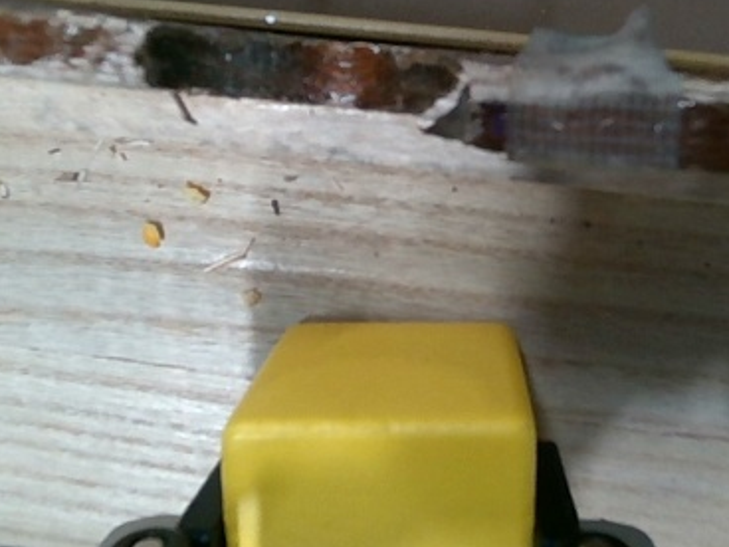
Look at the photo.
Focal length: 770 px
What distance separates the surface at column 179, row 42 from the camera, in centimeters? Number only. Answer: 9.7
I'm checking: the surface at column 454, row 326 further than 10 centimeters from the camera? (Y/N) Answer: Y
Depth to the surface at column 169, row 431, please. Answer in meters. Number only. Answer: 0.186
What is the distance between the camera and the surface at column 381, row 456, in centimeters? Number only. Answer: 13.3
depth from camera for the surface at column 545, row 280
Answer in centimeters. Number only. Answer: 16.1
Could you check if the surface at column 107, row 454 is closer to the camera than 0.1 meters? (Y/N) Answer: N
